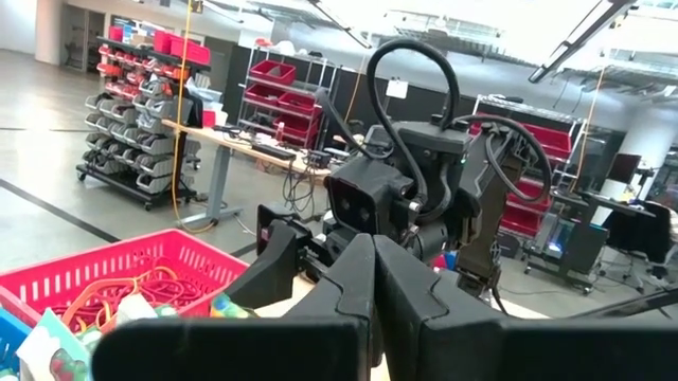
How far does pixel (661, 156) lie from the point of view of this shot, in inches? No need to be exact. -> 155 inches.
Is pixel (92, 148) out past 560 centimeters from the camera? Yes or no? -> No.
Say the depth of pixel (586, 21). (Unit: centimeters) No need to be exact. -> 300 centimeters.
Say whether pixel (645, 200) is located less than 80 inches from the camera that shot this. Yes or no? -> No.
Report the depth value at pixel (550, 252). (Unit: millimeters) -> 3585 millimeters.
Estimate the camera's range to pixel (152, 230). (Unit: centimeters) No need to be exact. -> 249 centimeters.
